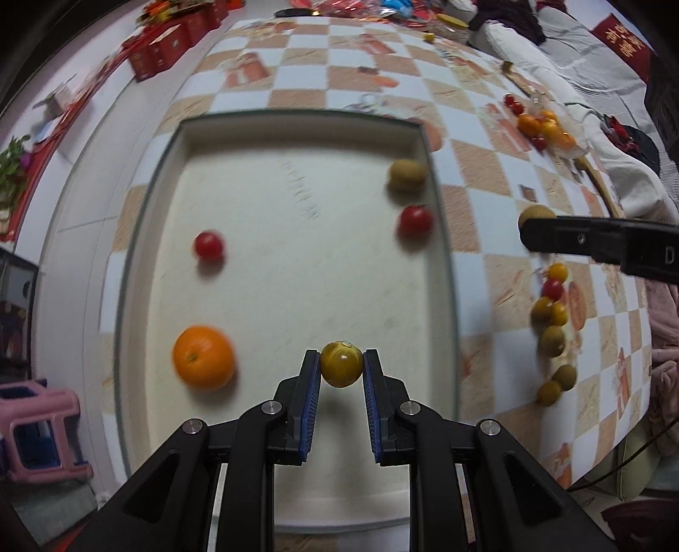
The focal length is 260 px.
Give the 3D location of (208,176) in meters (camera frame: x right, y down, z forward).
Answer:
(-0.111, -0.094, 0.182)

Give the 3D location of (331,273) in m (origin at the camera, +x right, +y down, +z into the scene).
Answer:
(-0.007, -0.011, 0.173)

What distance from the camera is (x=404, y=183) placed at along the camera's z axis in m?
0.181

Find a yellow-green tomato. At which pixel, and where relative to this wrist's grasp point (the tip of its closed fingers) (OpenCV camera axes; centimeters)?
(342, 364), offset (0.0, -0.2, -1.8)

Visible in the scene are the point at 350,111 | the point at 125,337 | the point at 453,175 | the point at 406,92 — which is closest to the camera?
the point at 125,337

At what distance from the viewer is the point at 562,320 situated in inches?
6.80

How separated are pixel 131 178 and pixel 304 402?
0.258 meters

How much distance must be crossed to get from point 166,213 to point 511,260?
296mm

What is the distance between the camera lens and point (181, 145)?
0.170m

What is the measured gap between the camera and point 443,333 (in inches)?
6.08

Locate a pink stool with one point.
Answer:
[38, 429]

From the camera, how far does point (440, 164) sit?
21.5 centimetres

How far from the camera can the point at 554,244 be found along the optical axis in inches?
4.10

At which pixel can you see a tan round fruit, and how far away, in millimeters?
[406,174], 177 millimeters

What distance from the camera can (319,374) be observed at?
113 mm

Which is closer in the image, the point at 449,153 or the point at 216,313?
the point at 216,313

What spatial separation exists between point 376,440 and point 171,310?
0.158 metres

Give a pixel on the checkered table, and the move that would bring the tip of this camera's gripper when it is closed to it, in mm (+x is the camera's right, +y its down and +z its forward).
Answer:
(488,272), offset (122, -49, 62)

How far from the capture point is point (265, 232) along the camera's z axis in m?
0.175

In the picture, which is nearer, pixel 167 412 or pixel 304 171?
pixel 167 412

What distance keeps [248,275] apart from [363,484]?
0.535 ft

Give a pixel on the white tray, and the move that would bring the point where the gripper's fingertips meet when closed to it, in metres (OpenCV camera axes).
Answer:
(297, 119), offset (-0.036, -0.174, 0.049)
